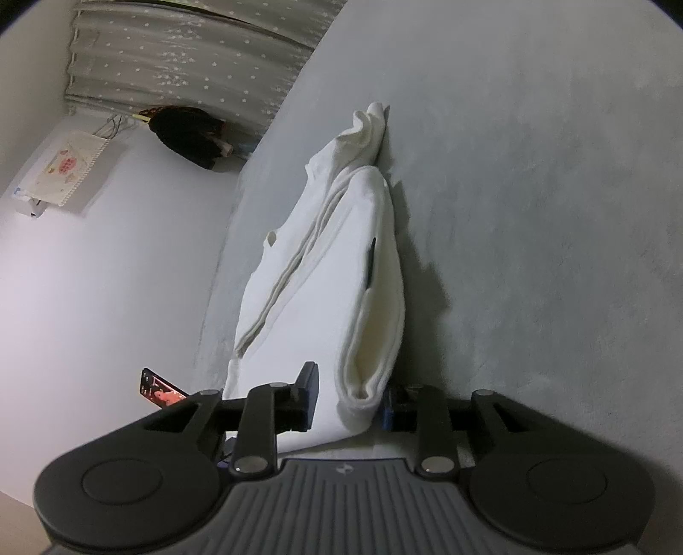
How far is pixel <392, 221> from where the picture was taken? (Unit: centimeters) Roughly 17.9 centimeters.
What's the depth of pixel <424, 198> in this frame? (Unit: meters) Close to 0.175 meters.
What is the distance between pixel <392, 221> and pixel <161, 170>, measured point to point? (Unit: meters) It's about 2.851 meters.
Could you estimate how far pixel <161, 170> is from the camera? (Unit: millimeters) The depth is 2275 millimeters.
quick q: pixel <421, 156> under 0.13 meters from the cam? No
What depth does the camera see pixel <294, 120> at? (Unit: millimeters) Maybe 754 millimeters.
